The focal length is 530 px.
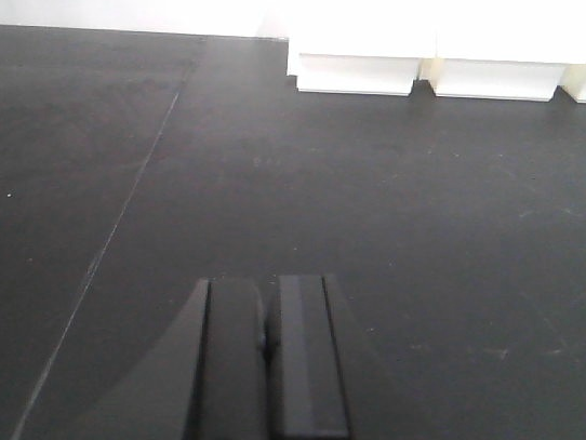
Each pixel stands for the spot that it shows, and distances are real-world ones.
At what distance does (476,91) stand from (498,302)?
335 mm

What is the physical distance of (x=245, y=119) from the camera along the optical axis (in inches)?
21.44

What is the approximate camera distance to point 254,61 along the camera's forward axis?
26.99 inches

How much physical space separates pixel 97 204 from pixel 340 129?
9.88 inches

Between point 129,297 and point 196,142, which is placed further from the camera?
point 196,142

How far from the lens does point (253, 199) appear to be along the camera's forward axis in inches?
16.75

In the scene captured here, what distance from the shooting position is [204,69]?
0.652 m

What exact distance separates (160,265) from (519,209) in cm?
28.4

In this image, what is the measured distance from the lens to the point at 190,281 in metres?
0.346

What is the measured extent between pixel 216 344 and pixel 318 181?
14.49 inches

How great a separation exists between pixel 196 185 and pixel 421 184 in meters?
0.190

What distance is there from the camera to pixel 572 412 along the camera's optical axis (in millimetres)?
288

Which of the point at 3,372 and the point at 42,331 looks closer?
the point at 3,372

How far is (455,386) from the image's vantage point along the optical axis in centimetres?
29.6

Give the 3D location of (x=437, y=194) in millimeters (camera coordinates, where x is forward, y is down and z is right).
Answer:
(449, -22, 119)

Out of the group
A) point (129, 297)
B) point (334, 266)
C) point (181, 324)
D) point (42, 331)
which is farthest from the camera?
point (334, 266)

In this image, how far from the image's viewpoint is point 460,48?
1.862 ft

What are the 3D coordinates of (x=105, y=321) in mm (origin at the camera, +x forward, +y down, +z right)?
(314, 60, -111)

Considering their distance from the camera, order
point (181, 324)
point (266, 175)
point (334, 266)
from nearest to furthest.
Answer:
point (181, 324) → point (334, 266) → point (266, 175)

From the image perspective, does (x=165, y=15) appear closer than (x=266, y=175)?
No

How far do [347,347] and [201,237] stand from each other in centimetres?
30.2

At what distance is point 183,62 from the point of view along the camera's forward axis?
670mm

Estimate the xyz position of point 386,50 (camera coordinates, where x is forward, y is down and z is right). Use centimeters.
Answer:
(56.3, -18.1, 10.0)
